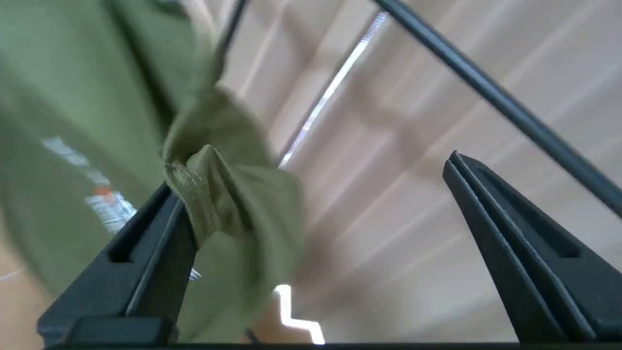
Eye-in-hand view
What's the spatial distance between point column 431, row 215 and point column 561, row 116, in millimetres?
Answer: 323
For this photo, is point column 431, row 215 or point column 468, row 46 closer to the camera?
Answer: point column 468, row 46
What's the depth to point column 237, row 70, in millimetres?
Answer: 906
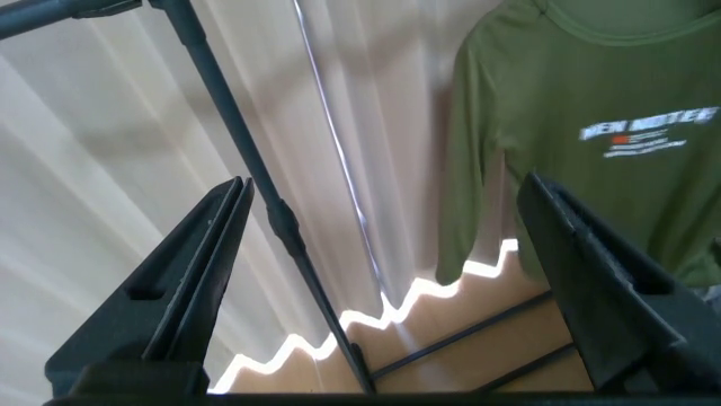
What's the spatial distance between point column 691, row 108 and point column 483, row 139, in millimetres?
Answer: 263
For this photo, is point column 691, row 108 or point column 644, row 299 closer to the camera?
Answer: point column 644, row 299
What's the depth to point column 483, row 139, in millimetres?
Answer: 622
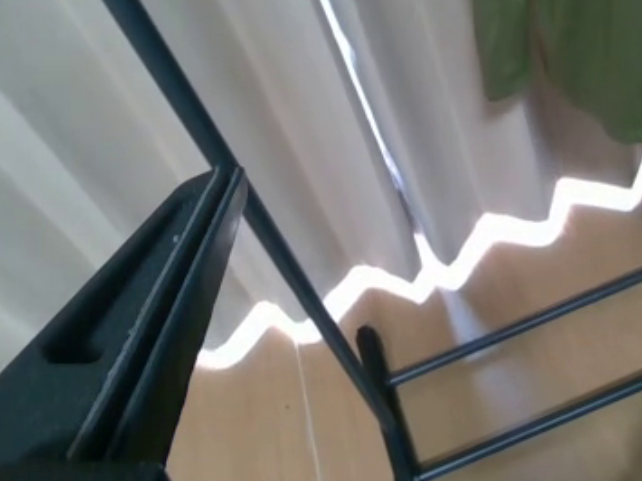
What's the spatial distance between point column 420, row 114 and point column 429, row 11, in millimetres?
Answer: 151
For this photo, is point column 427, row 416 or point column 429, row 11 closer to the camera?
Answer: point column 429, row 11
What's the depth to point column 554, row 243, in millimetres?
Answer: 1016
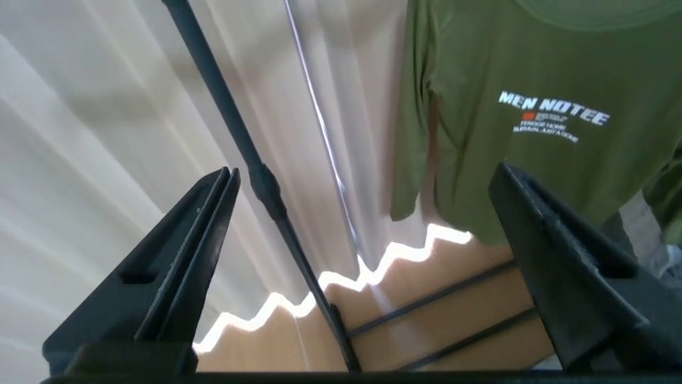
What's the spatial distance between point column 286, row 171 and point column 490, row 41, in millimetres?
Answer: 521
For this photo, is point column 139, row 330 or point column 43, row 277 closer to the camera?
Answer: point column 139, row 330
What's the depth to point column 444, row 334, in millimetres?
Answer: 1070
